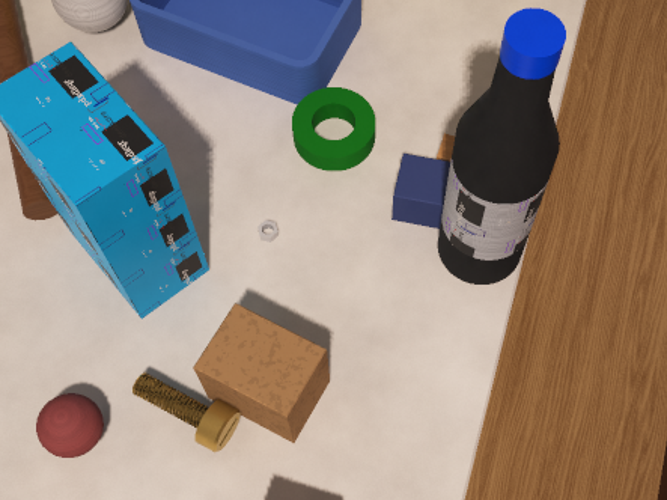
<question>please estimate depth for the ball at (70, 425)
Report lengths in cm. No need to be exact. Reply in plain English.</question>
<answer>The ball at (70, 425) appears at a camera distance of 56 cm.</answer>
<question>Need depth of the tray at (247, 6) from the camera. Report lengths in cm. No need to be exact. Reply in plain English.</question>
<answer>The distance from the camera to the tray at (247, 6) comes out to 75 cm.</answer>
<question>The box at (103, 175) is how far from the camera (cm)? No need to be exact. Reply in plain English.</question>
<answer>Along the camera's viewing axis, the box at (103, 175) is 50 cm out.</answer>
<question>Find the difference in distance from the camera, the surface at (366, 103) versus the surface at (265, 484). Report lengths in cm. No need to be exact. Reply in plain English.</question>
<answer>Taking the surface at (265, 484) as the reference, the surface at (366, 103) is farther away by 10 cm.</answer>
